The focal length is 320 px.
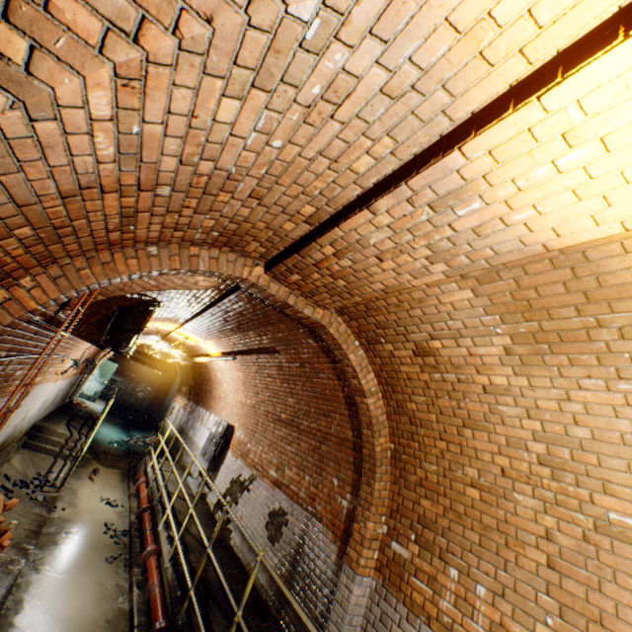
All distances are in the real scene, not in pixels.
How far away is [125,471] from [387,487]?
11140 mm

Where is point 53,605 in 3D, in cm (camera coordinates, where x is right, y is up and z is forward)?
(-375, -414, 452)

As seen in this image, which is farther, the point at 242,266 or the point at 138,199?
the point at 242,266

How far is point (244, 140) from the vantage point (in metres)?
1.57

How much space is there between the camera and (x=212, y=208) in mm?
2273

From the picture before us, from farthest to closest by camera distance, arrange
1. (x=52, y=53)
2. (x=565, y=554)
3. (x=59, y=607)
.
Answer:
(x=59, y=607) > (x=565, y=554) > (x=52, y=53)

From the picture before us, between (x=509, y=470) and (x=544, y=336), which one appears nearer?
(x=544, y=336)

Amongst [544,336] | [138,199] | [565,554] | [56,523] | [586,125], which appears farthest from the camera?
[56,523]

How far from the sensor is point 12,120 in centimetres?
109

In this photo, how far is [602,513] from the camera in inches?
86.1

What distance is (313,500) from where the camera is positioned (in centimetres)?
498

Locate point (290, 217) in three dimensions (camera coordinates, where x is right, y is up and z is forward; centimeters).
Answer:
(-19, 74, 239)

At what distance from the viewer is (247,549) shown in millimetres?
5812

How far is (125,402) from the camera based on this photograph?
73.9ft

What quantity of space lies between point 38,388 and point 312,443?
5.78 m

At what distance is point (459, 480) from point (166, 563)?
15.2 feet

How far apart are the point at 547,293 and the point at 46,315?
4864 millimetres

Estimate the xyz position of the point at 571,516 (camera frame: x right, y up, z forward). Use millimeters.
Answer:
(1889, -1487, 2338)

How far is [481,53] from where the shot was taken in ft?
3.66

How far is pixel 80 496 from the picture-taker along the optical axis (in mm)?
8055

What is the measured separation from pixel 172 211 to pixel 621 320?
2911 mm

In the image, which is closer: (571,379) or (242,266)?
(571,379)

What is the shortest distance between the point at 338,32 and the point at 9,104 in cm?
112
